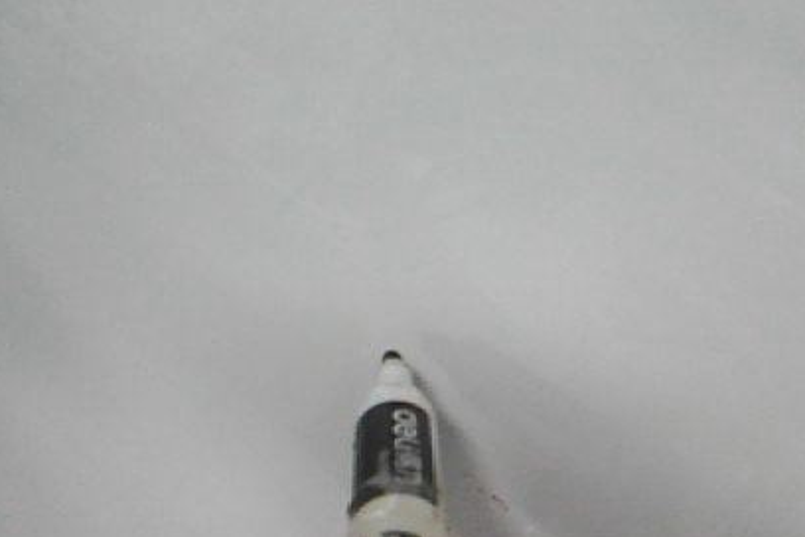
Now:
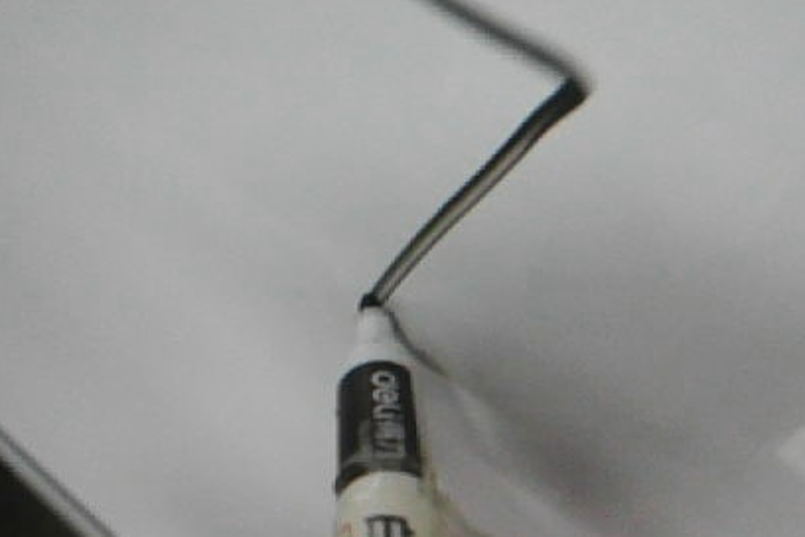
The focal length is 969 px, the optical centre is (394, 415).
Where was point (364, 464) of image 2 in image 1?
moved
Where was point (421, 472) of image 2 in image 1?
moved
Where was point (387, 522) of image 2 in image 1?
moved
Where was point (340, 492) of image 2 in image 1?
moved
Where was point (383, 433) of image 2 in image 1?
moved
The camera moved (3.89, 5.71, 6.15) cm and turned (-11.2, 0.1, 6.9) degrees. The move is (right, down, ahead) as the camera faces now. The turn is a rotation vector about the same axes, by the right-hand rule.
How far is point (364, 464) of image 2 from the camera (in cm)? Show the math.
Match in image 1: it moved, so can't triangulate
Estimated depth ≈ 14.7 cm
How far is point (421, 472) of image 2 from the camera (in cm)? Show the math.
Match in image 1: it moved, so can't triangulate
Estimated depth ≈ 14.8 cm
